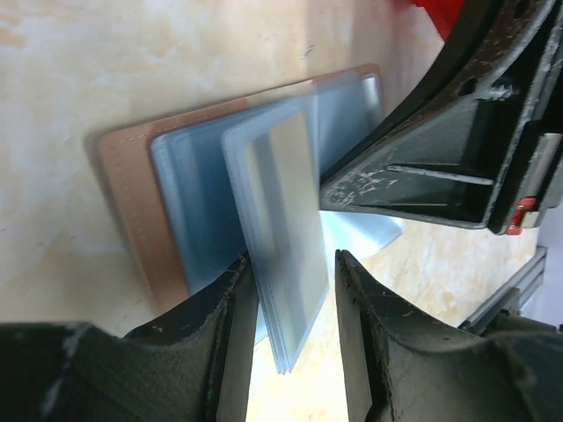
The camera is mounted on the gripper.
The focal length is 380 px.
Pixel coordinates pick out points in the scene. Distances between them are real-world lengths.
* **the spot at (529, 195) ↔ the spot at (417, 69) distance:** 129 mm
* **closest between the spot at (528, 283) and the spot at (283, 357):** The spot at (283, 357)
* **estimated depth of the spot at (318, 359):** 217 mm
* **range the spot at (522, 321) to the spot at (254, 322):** 436 mm
